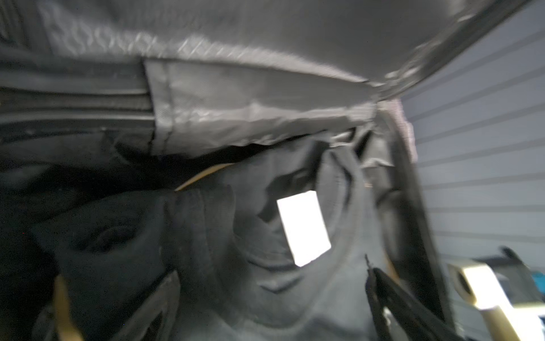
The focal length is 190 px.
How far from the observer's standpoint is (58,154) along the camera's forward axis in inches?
3.31

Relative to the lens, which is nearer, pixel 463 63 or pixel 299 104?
pixel 299 104

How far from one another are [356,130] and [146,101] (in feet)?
0.767

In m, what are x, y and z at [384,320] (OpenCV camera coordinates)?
(0.048, 0.060, 0.082)

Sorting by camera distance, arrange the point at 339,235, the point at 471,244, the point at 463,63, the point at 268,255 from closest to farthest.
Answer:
the point at 268,255
the point at 339,235
the point at 463,63
the point at 471,244

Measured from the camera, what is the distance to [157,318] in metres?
0.079

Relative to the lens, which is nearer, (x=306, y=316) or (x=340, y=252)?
(x=306, y=316)

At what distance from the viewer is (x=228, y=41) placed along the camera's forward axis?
0.109 metres

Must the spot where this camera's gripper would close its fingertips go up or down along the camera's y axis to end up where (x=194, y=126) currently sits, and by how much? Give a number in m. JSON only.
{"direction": "up", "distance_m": 0.074}

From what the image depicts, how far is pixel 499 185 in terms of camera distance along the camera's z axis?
395mm

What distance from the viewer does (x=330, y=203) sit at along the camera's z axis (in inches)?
6.76

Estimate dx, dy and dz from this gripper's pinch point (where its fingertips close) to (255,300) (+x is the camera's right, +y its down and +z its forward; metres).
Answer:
(-0.010, 0.024, 0.024)

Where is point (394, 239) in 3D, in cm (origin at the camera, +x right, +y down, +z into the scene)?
(16.8, 8.9, 26.4)

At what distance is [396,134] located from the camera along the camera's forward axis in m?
0.251

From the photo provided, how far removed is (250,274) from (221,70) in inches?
4.59

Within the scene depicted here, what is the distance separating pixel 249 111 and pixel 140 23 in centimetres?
6.2

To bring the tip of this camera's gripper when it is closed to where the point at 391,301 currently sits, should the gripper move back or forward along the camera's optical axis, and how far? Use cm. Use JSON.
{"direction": "back", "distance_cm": 1.9}

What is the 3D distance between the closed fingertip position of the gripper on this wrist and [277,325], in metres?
0.055

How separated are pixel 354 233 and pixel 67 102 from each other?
0.208 metres

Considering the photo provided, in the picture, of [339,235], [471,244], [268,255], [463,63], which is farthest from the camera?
[471,244]

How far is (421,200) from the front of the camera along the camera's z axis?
0.808 feet

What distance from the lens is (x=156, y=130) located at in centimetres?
9.6

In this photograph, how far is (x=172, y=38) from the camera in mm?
92

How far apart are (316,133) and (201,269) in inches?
5.61

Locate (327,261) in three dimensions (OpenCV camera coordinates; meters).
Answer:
(0.048, 0.073, 0.165)

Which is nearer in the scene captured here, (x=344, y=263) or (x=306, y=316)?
(x=306, y=316)

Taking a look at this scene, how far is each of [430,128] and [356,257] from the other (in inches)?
17.98
